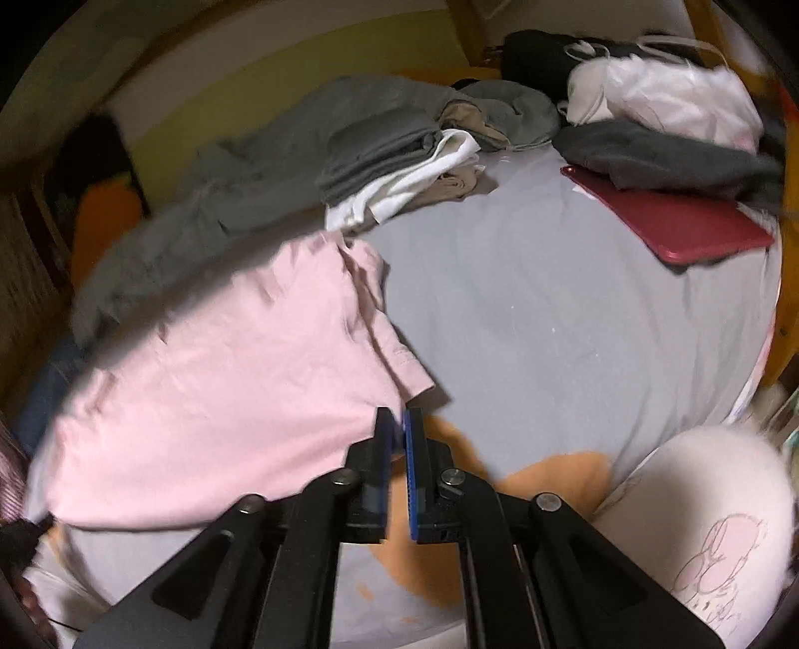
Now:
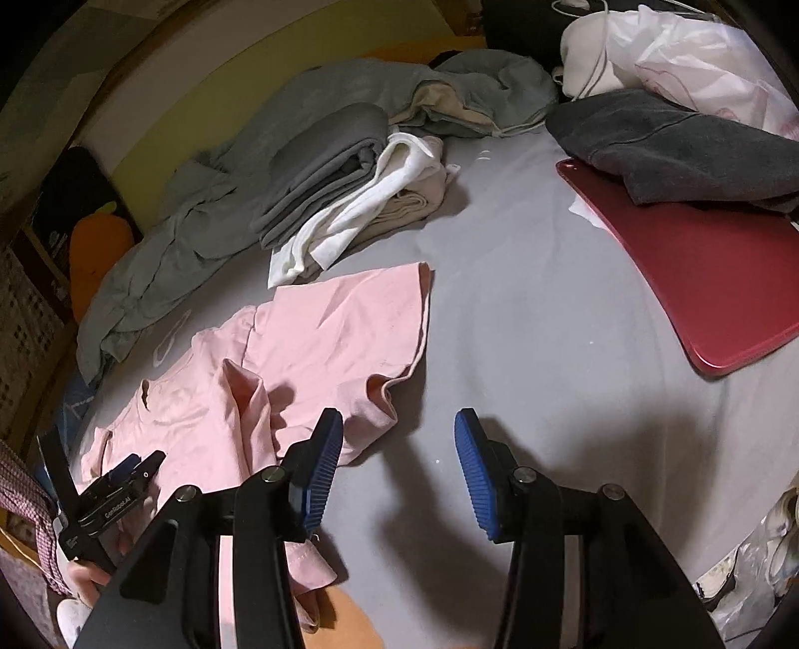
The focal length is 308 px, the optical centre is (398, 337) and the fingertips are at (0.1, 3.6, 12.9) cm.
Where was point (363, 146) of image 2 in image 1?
[427, 133]
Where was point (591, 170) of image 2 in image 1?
[586, 171]
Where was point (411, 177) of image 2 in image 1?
[462, 160]
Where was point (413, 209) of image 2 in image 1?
[452, 189]
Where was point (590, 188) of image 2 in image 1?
[586, 181]
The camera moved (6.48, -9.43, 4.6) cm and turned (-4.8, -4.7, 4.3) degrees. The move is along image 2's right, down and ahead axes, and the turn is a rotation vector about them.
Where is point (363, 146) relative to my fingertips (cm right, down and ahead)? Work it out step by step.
Same point in image 1: (427, 133)
Lens distortion: too large to triangulate
Depth: about 21.4 cm
Right of the camera: about -2.9 cm
Down from the camera: about -15.5 cm
Offset = (right, down, depth) - fingertips = (-2.9, -15.5, 21.4) - (0.1, 3.6, 12.9) = (-3.0, -19.1, 8.5) cm
Would closing now pinch that exact spot? no
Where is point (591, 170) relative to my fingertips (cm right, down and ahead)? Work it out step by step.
Same point in image 1: (586, 171)
Lens distortion: too large to triangulate
Depth: about 19.5 cm
Right of the camera: about 16.4 cm
Down from the camera: about -14.3 cm
Offset = (right, down, depth) - fingertips = (16.4, -14.3, 19.5) - (0.1, 3.6, 12.9) = (16.3, -17.9, 6.6) cm
Would closing now pinch that exact spot? no
